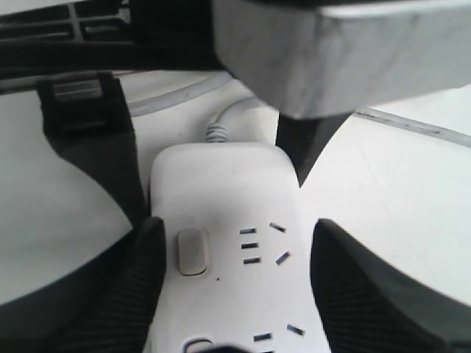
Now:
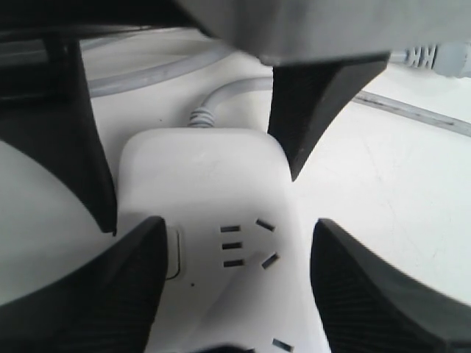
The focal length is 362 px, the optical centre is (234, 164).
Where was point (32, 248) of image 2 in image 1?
[79, 247]
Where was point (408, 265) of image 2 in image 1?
[402, 258]
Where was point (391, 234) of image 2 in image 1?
[386, 231]
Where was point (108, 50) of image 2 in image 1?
[135, 76]
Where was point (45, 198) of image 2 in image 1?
[88, 205]
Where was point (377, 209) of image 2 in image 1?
[373, 210]
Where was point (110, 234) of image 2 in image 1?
hidden
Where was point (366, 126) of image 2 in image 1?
[361, 136]
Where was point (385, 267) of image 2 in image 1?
on the gripper
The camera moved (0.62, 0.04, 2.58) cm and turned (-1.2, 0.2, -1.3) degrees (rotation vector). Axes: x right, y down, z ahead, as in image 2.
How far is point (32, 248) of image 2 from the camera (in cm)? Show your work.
Same point in image 1: (79, 247)
Lens distortion: small
Corrected for the turn = (79, 247) rotated by (1.2, -0.2, 1.3) degrees = (76, 236)
Disparity in x = 76 - 32 = 44 px
Pixels from centre = 76 - 234 = -158 px
Depth = (focal length · move right - pixels from centre · move ahead) / disparity = (362 · 0.62 - (-158) · 2.58) / 44 = (224.44 - (-407.64)) / 44 = 632.08 / 44 = 14.4 cm
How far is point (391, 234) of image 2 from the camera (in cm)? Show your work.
Same point in image 1: (386, 231)
Lens distortion: small
Corrected for the turn = (386, 231) rotated by (1.2, -0.2, 1.3) degrees = (382, 226)
Disparity in x = 382 - 391 = -9 px, too small to triangulate
Depth by eye ≈ 18.4 cm
